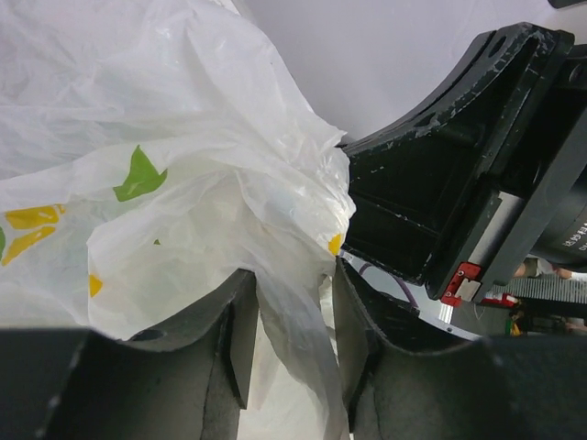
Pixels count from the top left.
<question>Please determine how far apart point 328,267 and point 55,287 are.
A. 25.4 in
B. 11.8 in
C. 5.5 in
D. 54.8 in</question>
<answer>C.</answer>
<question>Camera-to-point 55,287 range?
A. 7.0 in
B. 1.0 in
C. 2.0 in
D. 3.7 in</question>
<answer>A.</answer>
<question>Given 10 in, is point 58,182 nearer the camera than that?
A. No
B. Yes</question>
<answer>B.</answer>
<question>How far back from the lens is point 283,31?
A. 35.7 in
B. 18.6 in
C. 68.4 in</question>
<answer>B.</answer>
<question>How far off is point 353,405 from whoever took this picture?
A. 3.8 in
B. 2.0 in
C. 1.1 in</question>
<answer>A.</answer>
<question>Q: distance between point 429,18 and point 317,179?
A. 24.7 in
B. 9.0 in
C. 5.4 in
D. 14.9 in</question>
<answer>D.</answer>
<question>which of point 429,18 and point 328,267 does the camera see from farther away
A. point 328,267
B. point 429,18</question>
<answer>B.</answer>
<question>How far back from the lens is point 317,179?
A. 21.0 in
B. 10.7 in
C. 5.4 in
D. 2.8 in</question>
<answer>C.</answer>
